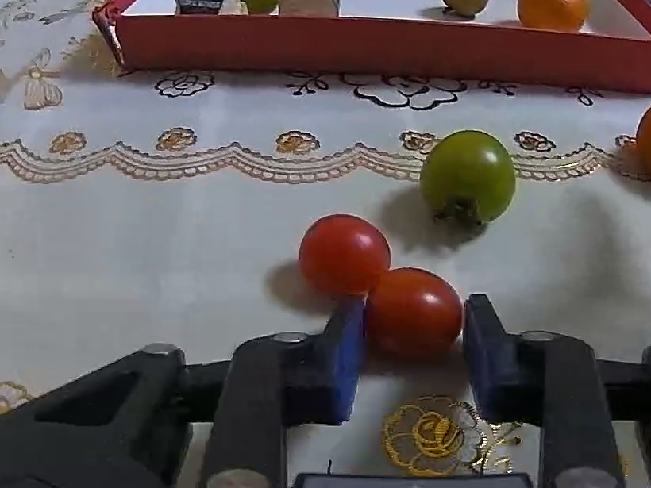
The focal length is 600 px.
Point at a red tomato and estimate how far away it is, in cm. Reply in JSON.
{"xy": [345, 253], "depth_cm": 17.8}
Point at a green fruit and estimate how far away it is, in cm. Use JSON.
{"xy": [468, 170], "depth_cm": 20.6}
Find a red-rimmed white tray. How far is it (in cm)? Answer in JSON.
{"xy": [389, 27], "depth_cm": 29.1}
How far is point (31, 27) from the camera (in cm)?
34.4
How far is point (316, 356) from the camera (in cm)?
10.6
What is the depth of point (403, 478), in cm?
6.2
